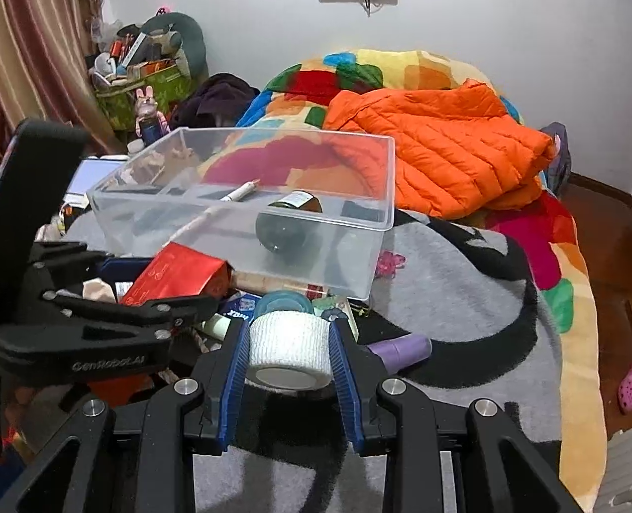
What depth does the camera see pixel (365, 469) at? In cm, please. A rough figure will do. Use a full sentence. The depth of pixel (365, 469) is 14 cm.
Tell me the distance from the viewpoint to pixel (416, 111). In cm, please. A rough figure will do. Use a full sentence. The estimated depth of pixel (416, 111) from the camera is 55 cm.
Is pixel (550, 211) nearer than 100 cm to the camera or not? yes
Measure the straight-line distance from pixel (550, 211) to pixel (527, 283). In cm, please. A rough figure will do. Use a full sentence. Pixel (550, 211) and pixel (527, 283) are 43 cm apart.
depth check: pixel (371, 212) vs pixel (527, 283), which is farther
Use a full sentence. Out of pixel (371, 212) and pixel (527, 283), the one further from the camera is pixel (371, 212).
If you measured straight from pixel (238, 283) to pixel (416, 111) with a ruler, what would you get? In cm, please. A rough figure will do. Use a full sentence. Pixel (416, 111) lies at a distance from pixel (238, 283) of about 52 cm.
In the actual world, pixel (420, 317) is how far from pixel (365, 469)? In cm, please. A rough figure will do. Tell me briefly. Straight-line distance, pixel (420, 317) to pixel (365, 469): 12 cm.
